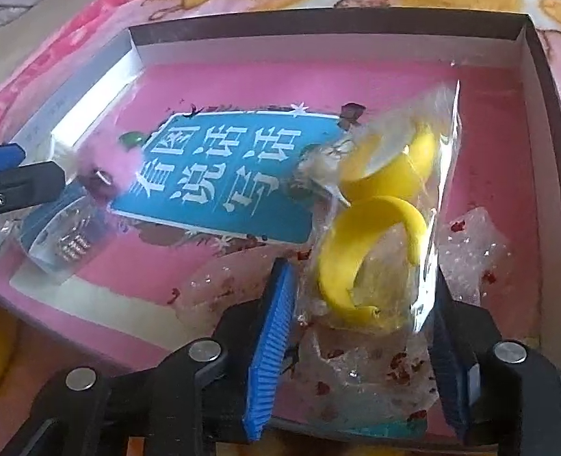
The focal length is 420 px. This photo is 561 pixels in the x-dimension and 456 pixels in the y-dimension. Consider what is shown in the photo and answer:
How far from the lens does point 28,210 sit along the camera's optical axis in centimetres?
18.9

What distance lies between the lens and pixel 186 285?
179mm

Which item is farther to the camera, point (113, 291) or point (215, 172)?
point (215, 172)

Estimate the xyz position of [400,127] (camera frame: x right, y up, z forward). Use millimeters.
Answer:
(36, 30, 119)

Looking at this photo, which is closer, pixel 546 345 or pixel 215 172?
pixel 546 345

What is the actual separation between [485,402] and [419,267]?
0.043 meters

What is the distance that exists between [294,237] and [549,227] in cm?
10.4

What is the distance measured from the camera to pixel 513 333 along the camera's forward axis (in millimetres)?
128

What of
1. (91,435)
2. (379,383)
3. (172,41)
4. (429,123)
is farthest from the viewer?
(172,41)

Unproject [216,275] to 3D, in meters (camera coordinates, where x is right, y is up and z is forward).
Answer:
(-0.027, -0.020, 0.178)

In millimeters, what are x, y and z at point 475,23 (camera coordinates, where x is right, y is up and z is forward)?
(113, 119, 207)

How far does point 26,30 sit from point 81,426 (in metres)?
0.844

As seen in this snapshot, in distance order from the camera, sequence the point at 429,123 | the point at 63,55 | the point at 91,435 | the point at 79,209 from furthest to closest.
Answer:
the point at 63,55, the point at 79,209, the point at 429,123, the point at 91,435

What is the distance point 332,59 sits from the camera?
0.256 m

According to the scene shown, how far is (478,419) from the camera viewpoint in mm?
63

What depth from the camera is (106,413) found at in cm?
7.1

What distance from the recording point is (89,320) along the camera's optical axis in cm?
17.9

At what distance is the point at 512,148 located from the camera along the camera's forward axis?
179 millimetres

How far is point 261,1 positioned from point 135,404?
0.371 meters

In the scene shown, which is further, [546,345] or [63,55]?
[63,55]

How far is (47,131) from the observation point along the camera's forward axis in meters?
0.257

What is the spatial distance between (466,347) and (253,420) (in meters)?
0.044

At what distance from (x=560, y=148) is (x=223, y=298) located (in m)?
0.147
